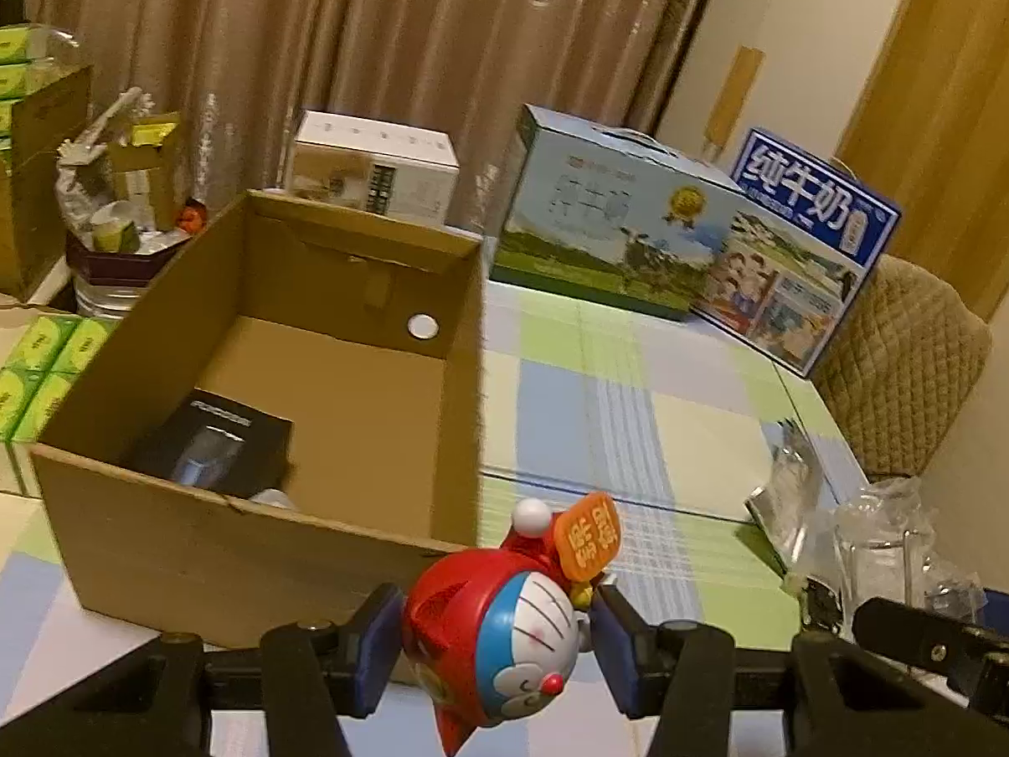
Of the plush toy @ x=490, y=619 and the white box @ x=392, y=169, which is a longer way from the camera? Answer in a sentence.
The white box is deeper.
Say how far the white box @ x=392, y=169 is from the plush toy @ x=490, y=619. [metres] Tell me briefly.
approx 0.598 m
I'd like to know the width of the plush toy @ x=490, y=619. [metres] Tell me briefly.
Around 0.037 m across.
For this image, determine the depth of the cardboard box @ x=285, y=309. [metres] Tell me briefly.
Roughly 0.539 m from the viewpoint.
